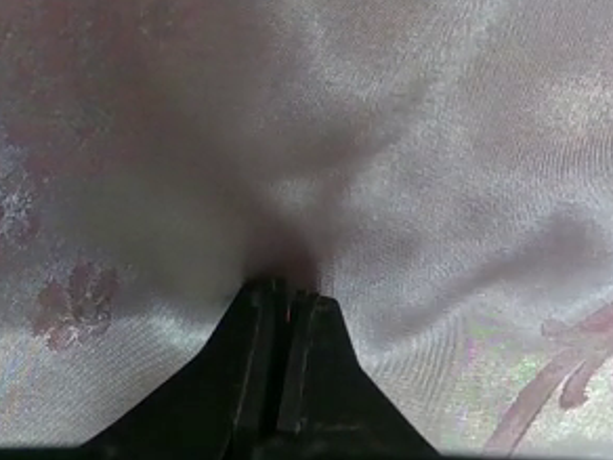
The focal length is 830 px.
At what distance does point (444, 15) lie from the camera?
11.8 cm

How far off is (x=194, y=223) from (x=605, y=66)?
0.071 metres

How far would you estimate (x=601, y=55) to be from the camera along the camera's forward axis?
0.132m

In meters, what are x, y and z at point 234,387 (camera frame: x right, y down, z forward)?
(-0.009, 0.019, 0.098)

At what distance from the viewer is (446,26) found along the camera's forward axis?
0.391ft

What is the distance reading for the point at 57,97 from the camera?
105 millimetres

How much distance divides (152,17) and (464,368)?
10.2 cm

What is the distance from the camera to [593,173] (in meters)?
0.144

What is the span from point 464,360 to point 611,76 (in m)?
0.065

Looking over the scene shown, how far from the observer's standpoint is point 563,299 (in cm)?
16.8

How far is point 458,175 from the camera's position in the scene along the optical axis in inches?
5.37

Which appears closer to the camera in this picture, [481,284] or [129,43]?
[129,43]

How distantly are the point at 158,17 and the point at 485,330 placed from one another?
96 mm

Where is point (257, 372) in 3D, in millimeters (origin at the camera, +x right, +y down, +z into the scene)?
(-6, 18, 107)

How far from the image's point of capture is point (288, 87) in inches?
4.51

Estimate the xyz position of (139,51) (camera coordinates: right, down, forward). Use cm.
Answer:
(-2.1, -2.3, 10.5)

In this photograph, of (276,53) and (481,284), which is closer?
(276,53)

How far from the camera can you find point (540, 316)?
0.555 ft

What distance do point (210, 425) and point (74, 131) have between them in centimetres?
4.5

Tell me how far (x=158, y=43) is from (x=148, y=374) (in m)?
0.064

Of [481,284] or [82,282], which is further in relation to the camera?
[481,284]

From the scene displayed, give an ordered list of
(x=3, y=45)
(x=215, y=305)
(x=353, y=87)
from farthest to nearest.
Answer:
(x=215, y=305) → (x=353, y=87) → (x=3, y=45)

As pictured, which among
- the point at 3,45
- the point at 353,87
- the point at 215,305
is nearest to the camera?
the point at 3,45
